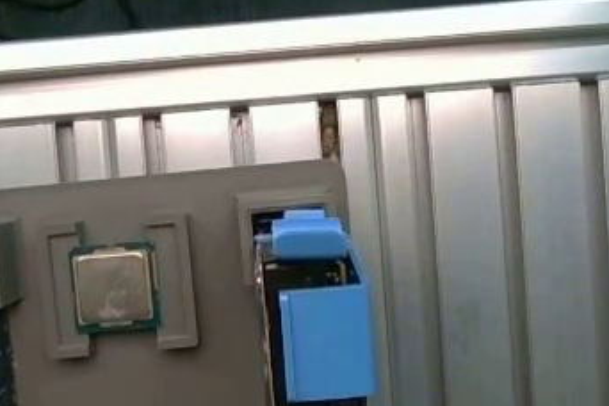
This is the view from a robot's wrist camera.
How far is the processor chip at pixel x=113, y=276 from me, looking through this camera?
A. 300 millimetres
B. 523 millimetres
A

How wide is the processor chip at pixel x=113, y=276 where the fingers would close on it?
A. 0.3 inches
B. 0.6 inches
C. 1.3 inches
C

